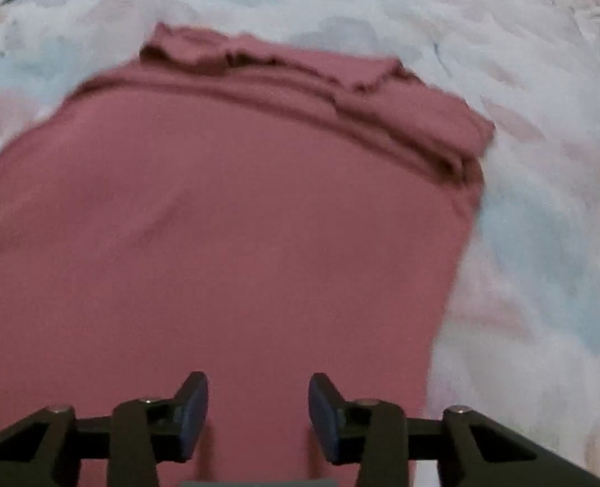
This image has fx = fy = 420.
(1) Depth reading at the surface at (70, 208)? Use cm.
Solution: 23.5
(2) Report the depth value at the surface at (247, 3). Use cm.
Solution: 58.1
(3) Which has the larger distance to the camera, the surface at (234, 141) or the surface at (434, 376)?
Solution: surface at (234, 141)
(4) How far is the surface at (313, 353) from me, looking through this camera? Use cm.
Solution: 19.3
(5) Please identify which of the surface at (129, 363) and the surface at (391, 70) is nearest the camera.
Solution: surface at (129, 363)
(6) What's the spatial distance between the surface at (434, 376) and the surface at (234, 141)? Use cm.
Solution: 20.7
